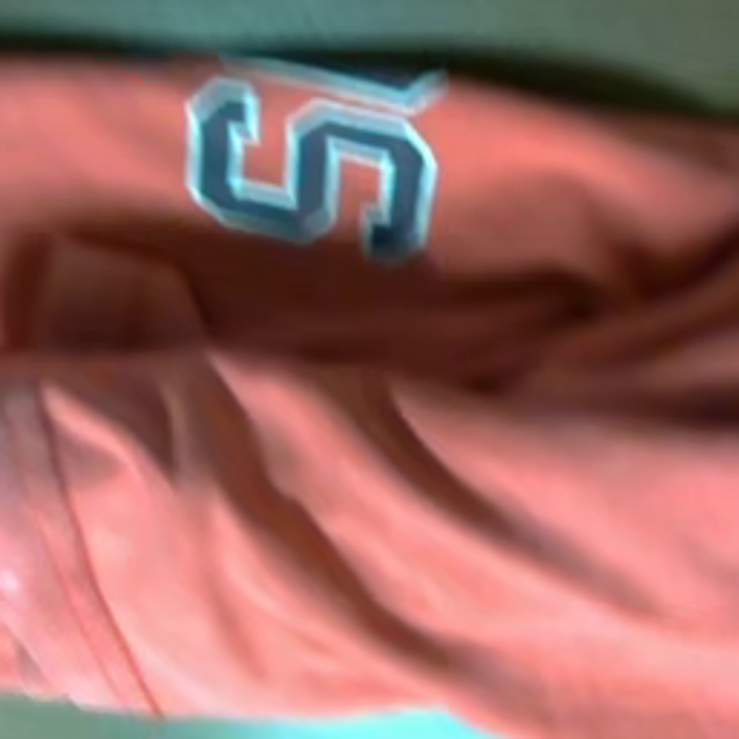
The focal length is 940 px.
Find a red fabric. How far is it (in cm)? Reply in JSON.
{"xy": [219, 473], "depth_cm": 18.0}
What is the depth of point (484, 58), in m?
0.181
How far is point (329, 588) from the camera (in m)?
0.191
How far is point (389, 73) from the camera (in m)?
0.183
